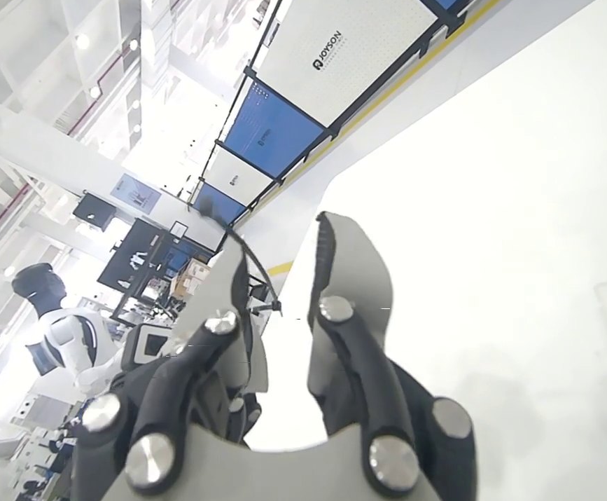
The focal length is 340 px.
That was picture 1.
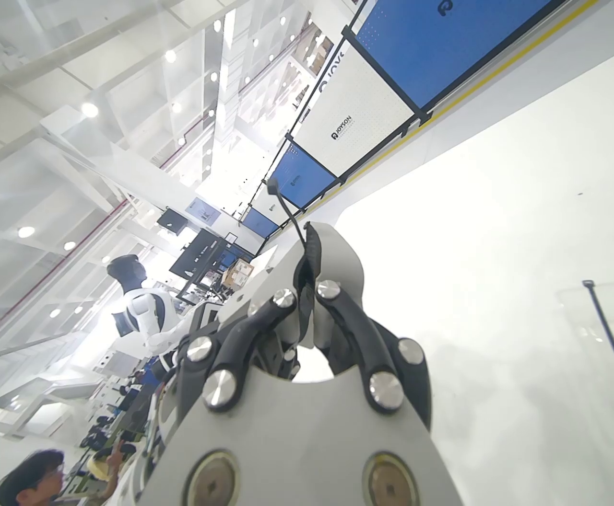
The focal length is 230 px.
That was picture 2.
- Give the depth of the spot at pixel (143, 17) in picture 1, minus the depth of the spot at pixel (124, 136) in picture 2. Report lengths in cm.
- 90.2 cm
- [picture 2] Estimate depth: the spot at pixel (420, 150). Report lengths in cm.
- 189.4 cm
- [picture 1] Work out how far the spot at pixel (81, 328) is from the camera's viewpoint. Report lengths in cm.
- 141.8 cm
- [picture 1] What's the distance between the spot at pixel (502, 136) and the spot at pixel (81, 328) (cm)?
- 171.8 cm
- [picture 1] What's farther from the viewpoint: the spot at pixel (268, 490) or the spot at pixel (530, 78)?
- The spot at pixel (530, 78)
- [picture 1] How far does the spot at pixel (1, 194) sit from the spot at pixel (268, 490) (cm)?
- 610.7 cm
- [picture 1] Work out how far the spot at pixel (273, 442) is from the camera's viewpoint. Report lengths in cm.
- 43.6 cm
